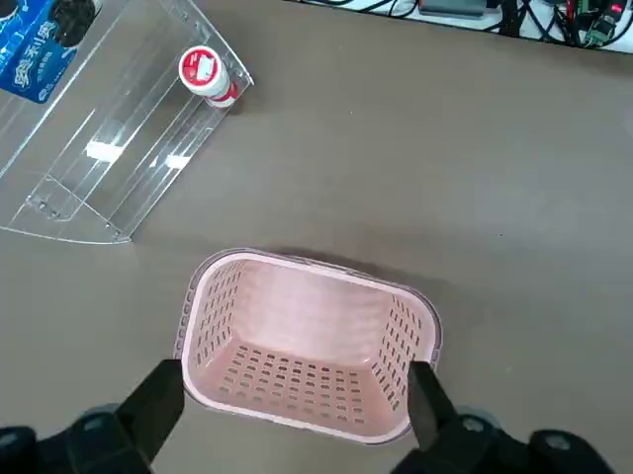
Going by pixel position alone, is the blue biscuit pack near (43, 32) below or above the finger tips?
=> Above.
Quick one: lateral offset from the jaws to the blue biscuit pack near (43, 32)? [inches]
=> 9.4 in left.
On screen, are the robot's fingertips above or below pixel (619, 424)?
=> Above.
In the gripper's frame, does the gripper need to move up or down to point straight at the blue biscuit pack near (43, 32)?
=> Up.
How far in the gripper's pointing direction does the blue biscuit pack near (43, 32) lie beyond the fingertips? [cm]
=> Approx. 20.7 cm.
